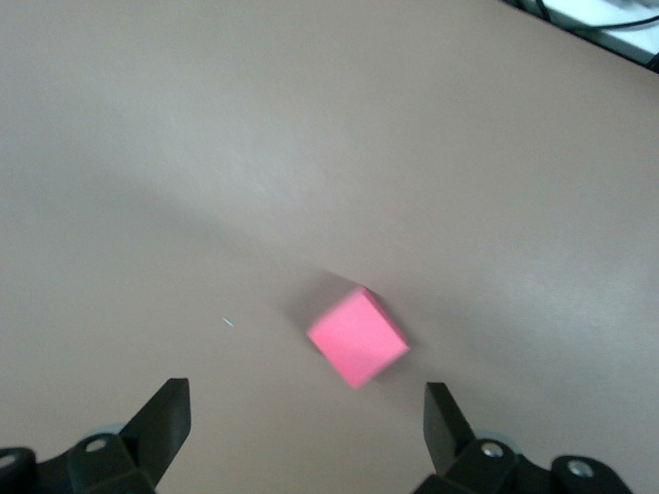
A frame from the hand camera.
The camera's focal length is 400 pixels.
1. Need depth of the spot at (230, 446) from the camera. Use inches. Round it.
roughly 16 in
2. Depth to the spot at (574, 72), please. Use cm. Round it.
roughly 37 cm
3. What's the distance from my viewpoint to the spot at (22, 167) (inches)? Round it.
roughly 16 in
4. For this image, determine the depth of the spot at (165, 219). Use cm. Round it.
roughly 40 cm
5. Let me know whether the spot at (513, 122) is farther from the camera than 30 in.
nope
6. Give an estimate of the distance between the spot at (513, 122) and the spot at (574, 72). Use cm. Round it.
roughly 7 cm
